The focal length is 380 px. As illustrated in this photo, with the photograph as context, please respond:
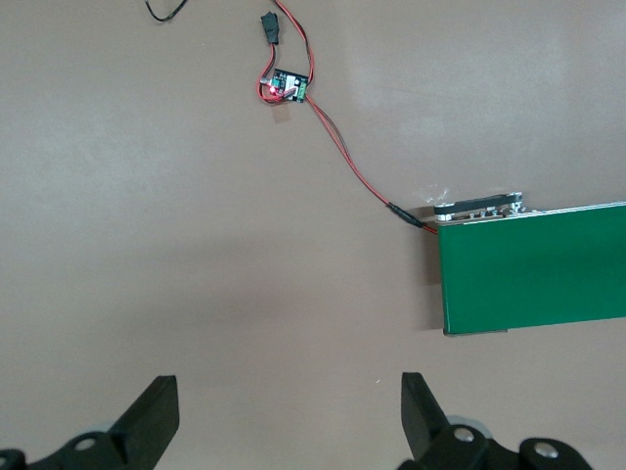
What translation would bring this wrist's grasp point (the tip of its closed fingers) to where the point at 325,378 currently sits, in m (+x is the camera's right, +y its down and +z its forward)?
(0.025, 0.161, 0.443)

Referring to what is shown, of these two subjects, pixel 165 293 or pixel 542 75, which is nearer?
pixel 542 75

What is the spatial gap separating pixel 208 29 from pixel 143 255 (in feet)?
1.126

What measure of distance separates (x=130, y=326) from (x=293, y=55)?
488 mm

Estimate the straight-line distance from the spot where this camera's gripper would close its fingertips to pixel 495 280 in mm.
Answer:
408

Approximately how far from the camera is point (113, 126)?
554mm

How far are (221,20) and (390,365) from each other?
565mm

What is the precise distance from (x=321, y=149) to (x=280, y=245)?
0.153 metres

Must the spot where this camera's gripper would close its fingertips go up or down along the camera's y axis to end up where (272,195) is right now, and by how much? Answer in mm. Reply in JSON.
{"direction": "up", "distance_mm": 127}

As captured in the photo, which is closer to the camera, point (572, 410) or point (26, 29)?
point (26, 29)

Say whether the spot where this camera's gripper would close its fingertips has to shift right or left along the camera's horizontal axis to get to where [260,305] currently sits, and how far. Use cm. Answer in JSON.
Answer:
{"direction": "left", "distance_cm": 7.6}

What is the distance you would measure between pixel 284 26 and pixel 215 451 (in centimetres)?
68.0

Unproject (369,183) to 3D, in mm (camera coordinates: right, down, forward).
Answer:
(77, -80, 547)

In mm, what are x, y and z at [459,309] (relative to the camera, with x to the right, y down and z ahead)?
(190, 94, 503)

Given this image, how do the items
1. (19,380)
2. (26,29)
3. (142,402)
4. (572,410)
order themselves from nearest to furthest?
(142,402)
(26,29)
(572,410)
(19,380)

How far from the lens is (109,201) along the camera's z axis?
1.888ft

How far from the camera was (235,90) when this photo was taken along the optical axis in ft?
1.753

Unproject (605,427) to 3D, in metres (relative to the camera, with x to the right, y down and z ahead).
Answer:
(0.457, 0.296, 0.594)

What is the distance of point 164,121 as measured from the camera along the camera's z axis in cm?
54.8

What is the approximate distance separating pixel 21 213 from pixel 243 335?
1.298 ft

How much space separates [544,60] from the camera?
0.504 meters

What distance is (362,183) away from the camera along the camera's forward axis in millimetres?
548

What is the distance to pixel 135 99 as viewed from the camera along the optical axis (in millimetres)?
545

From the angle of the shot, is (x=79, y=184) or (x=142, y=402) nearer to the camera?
(x=142, y=402)

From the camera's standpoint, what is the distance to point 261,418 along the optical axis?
0.628m

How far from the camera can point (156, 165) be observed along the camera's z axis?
561 mm

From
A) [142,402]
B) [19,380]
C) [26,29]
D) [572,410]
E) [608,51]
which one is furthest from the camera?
[19,380]
